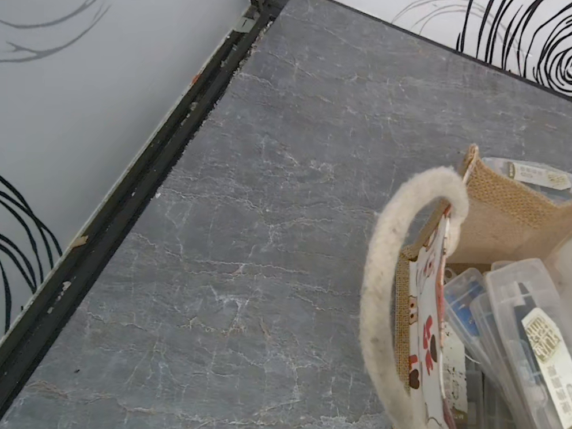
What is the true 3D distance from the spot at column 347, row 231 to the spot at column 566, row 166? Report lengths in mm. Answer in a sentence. The direct distance between the spot at column 347, row 231 and the spot at column 566, row 166 works out to 275 millimetres.
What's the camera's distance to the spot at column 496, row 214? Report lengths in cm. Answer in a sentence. Along the camera's viewing axis, the spot at column 496, row 214 is 23.7 centimetres out.
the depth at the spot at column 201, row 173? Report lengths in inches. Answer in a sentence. Along the camera's viewing axis, the spot at column 201, row 173 is 15.9 inches out.
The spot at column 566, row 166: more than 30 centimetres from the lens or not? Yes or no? Yes
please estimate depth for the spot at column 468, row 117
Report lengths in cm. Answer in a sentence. The camera sees the spot at column 468, row 117 at a depth of 43.7 centimetres.
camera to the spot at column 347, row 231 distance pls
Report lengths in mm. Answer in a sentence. Looking through the camera, the spot at column 347, row 231 is about 369 millimetres away.
